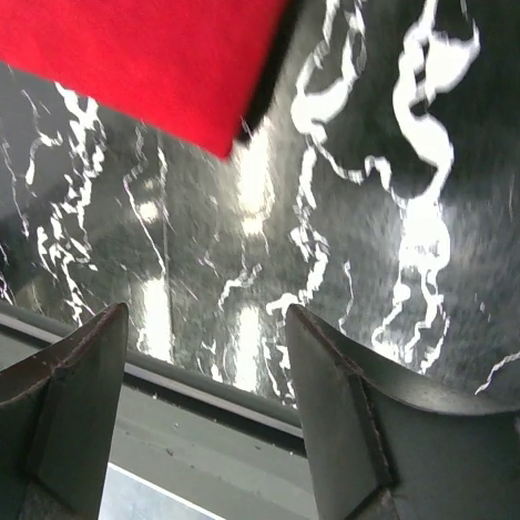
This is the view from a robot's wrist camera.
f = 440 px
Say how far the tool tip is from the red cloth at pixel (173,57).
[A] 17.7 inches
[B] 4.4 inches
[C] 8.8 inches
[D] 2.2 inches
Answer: [B] 4.4 inches
